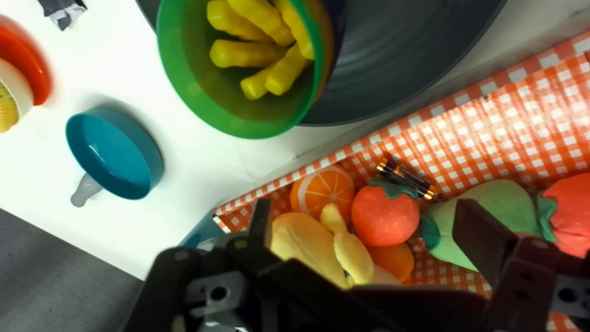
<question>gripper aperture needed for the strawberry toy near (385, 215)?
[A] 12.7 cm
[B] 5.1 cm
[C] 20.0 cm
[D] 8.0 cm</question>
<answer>[B]</answer>
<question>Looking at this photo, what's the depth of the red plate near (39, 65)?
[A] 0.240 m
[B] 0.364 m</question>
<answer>[B]</answer>
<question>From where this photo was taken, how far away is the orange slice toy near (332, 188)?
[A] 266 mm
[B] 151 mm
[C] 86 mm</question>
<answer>[A]</answer>
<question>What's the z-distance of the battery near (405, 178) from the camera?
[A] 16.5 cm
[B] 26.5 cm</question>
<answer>[B]</answer>
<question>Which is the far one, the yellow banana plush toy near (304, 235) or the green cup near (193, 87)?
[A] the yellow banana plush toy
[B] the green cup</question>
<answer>[A]</answer>
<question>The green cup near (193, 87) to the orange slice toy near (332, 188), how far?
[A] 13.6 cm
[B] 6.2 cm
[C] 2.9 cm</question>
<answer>[A]</answer>
